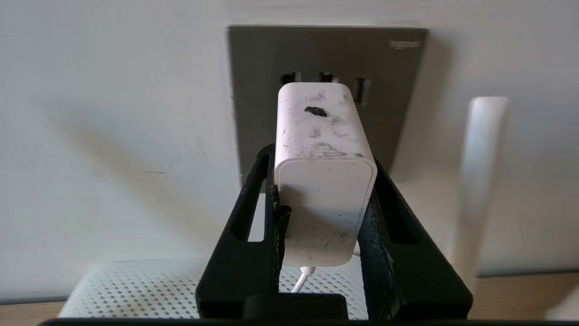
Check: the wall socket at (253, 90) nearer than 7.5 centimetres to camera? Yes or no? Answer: No
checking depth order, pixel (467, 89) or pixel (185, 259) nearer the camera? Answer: Pixel (467, 89)
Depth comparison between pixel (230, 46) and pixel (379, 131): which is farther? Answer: Pixel (379, 131)
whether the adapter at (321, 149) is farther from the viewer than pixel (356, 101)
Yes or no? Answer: No
